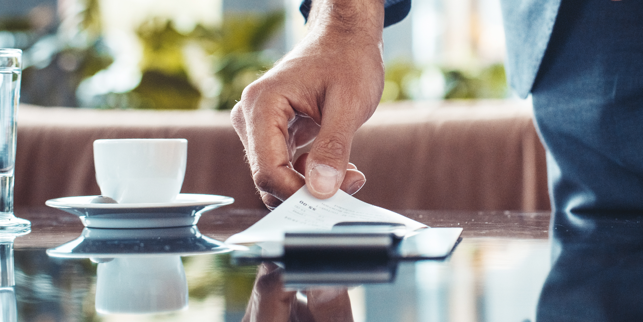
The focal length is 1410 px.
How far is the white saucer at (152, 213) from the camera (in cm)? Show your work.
Edge pixels: (47, 205), (234, 200)
True size ≈ 11.3 cm
Size in the image = sqrt((234 - 47)^2 + (205 - 200)^2) = 187 px
Depth = focal length * true size / size in the image = 1410 * 11.3 / 187 = 85.2 cm
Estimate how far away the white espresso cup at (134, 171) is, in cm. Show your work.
Edge pixels: (95, 171), (185, 171)
True size ≈ 5.7 cm
Size in the image = 185 - 95 = 90 px
Depth = focal length * true size / size in the image = 1410 * 5.7 / 90 = 89.3 cm
